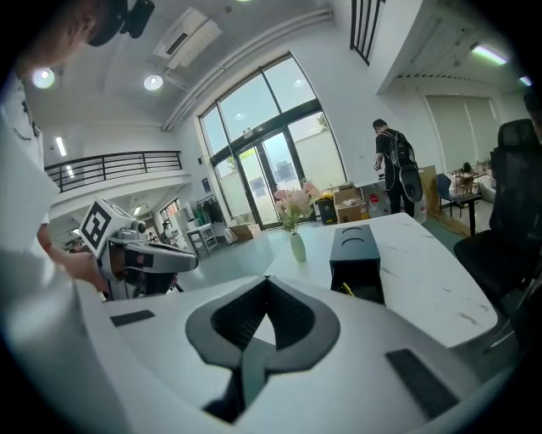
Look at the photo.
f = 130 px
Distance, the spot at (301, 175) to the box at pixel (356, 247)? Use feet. 9.3
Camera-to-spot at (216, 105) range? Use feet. 10.4
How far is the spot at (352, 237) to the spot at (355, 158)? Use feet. 8.3
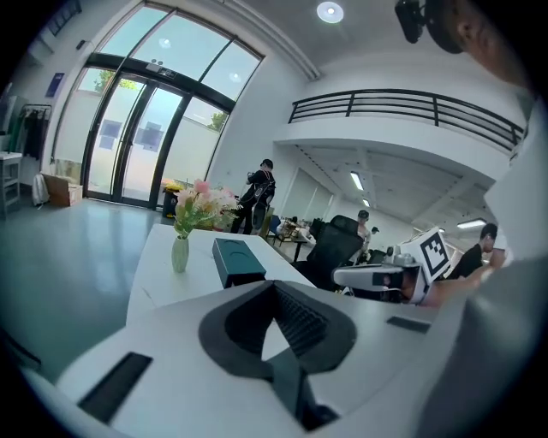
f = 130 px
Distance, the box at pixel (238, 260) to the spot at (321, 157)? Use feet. 12.8
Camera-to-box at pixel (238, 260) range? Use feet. 1.5
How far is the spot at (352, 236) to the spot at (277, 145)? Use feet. 9.5
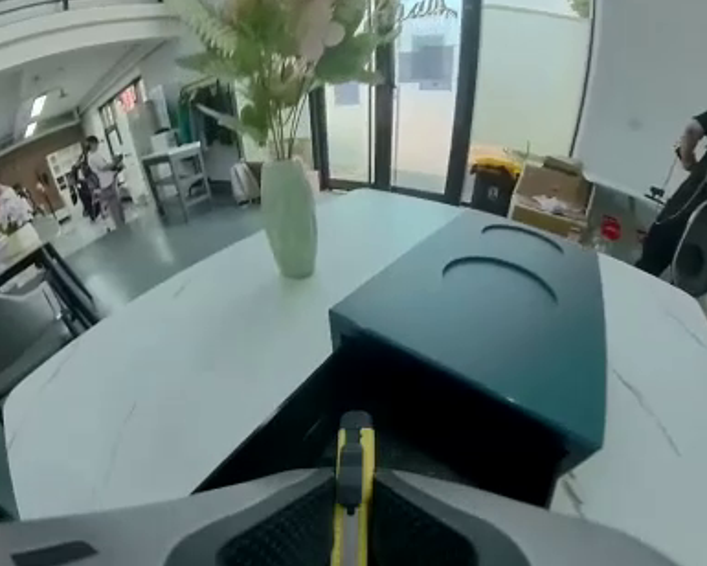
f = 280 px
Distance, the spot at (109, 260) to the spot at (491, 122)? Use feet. 12.8
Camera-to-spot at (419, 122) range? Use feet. 8.4
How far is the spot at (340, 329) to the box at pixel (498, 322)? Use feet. 0.3
